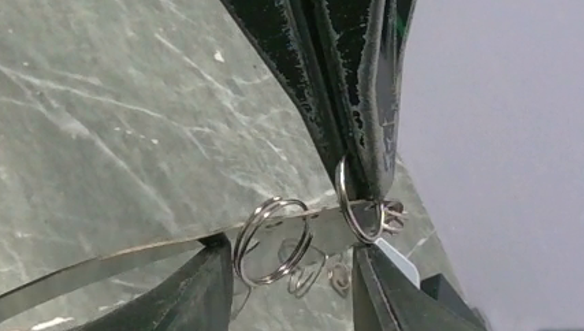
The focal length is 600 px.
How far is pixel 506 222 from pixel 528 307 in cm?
9.9

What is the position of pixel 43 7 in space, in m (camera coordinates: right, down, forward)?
(-0.163, -0.104, 0.398)

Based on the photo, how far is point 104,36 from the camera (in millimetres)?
429

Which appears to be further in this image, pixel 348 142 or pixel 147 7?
pixel 147 7

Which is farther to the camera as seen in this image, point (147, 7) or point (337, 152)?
point (147, 7)

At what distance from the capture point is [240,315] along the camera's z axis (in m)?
0.405

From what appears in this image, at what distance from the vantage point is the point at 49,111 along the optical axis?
364 mm

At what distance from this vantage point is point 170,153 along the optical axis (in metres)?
0.425

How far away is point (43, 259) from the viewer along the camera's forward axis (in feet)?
1.040

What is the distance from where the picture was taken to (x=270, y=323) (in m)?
0.422

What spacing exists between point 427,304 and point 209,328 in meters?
0.048

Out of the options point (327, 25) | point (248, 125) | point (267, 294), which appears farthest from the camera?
point (248, 125)

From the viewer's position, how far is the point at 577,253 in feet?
2.058

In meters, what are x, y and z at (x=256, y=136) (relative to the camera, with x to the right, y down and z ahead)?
(-0.030, -0.025, 0.515)

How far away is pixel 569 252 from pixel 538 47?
0.227m

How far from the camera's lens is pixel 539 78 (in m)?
0.640

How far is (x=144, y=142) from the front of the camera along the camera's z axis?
0.411 metres

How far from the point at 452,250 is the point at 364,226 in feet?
1.936

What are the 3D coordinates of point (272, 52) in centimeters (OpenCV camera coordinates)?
(-0.4, -2.6, 14.0)

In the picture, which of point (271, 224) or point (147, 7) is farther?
point (147, 7)

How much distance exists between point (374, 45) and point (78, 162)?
0.276 metres

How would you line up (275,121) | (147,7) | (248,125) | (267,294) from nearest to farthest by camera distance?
(267,294)
(147,7)
(248,125)
(275,121)

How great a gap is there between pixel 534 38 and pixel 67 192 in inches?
20.32
